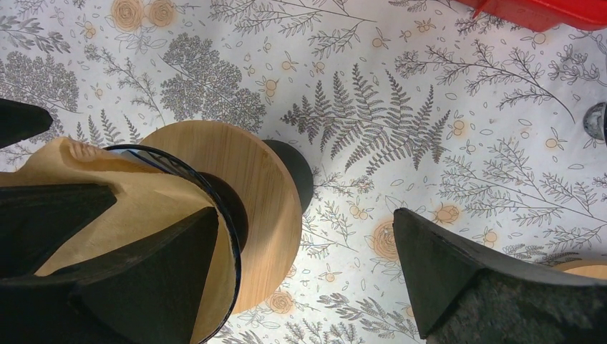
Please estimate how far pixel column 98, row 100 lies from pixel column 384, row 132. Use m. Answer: Roughly 0.319 m.
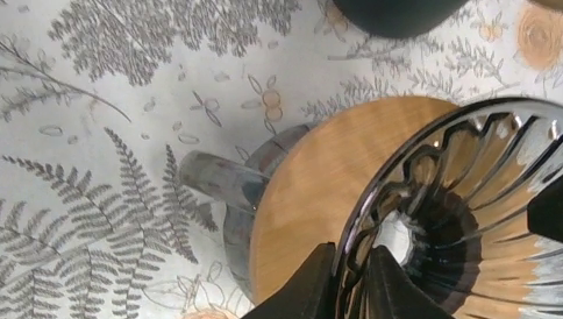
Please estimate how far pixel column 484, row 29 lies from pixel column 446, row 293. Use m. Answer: Roughly 0.200 m.
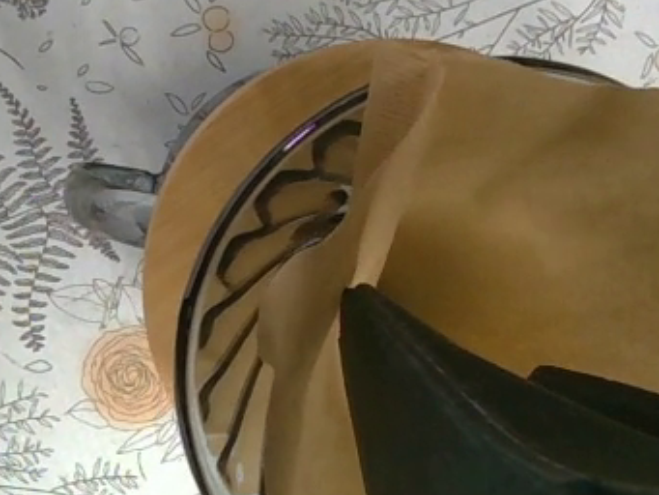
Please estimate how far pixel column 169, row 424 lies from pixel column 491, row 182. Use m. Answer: Roughly 0.202 m.
